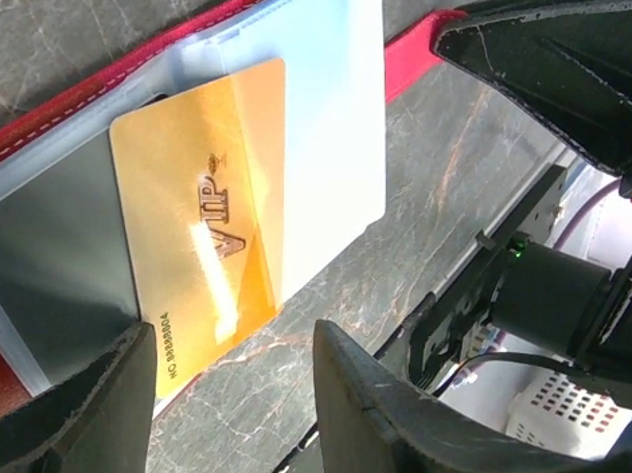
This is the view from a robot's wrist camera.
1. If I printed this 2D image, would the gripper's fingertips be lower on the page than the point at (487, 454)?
no
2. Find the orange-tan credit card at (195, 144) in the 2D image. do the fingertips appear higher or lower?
lower
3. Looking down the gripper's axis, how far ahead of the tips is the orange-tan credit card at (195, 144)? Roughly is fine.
3 centimeters
